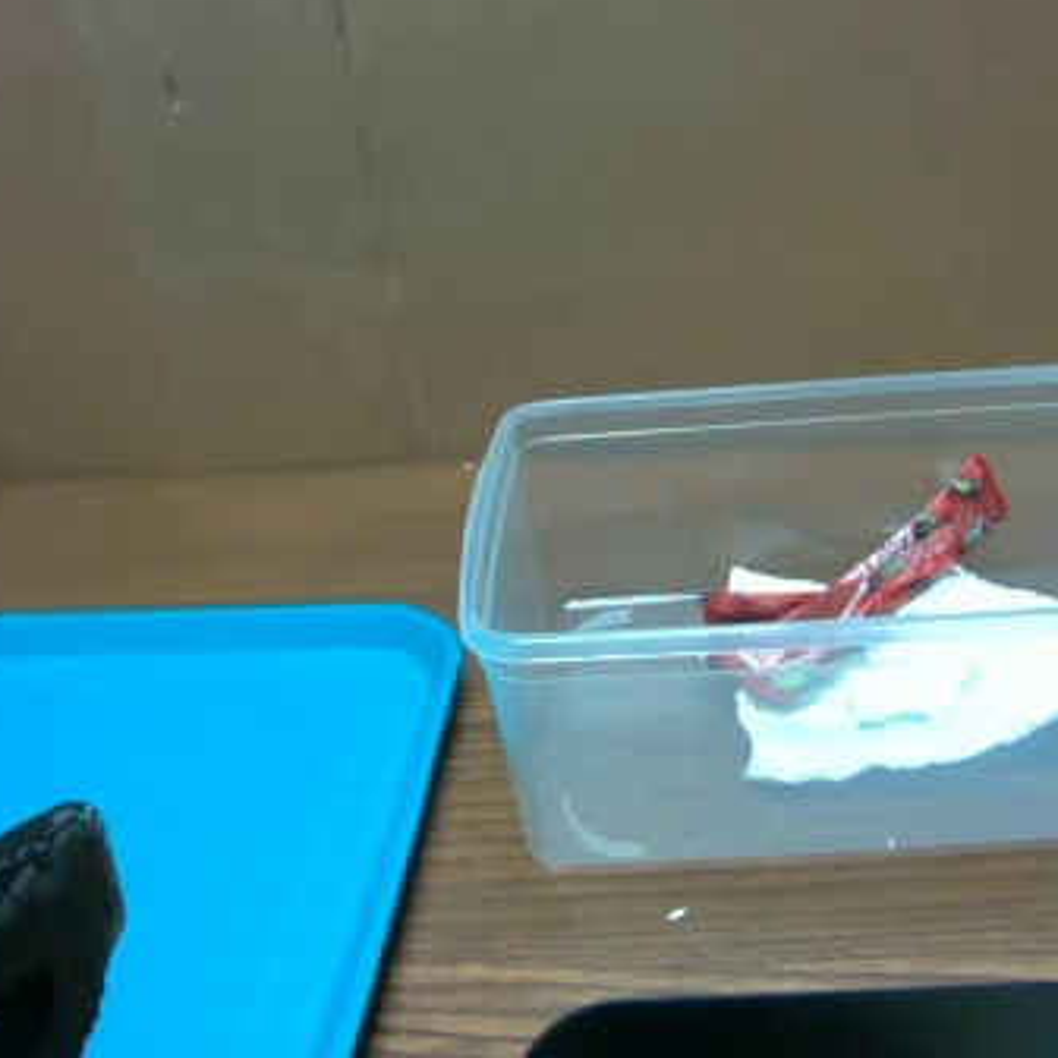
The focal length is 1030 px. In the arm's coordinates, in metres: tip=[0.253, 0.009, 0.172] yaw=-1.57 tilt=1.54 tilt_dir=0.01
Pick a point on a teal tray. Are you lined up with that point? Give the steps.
Teal tray: at (14, 776)
Spot straight below the gripper: below the picture
Offset right in the picture ≈ -0.246 m
Offset up in the picture ≈ 0.234 m
Picture right, in the arm's axes = (cos(yaw), sin(yaw)) = (cos(-1.57), sin(-1.57)) = (0.001, -1.000)
Picture up, in the arm's axes = (-sin(yaw), cos(yaw)) = (1.000, 0.001)
Move = offset right * picture right + offset up * picture up = -0.246 * (0.001, -1.000) + 0.234 * (1.000, 0.001) = (0.234, 0.246) m
Goal = tip + move = (0.253, 0.009) + (0.234, 0.246) = (0.487, 0.255) m
Distance to move = sqrt(0.234^2 + 0.246^2) = 0.340 m
Lined up (within 0.02 m)? 0.340 >= 0.02, so no
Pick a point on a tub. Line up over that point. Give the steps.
Tub: at (549, 558)
Spot straight below the gripper: below the picture
Offset right in the picture ≈ -0.037 m
Offset up in the picture ≈ 0.332 m
Picture right, in the arm's axes = (cos(yaw), sin(yaw)) = (cos(-1.57), sin(-1.57)) = (0.001, -1.000)
Picture up, in the arm's axes = (-sin(yaw), cos(yaw)) = (1.000, 0.001)
Move = offset right * picture right + offset up * picture up = -0.037 * (0.001, -1.000) + 0.332 * (1.000, 0.001) = (0.332, 0.037) m
Goal = tip + move = (0.253, 0.009) + (0.332, 0.037) = (0.585, 0.046) m
Distance to move = sqrt(0.332^2 + 0.037^2) = 0.334 m
Already lined up (within 0.02 m)? 0.334 >= 0.02, so no
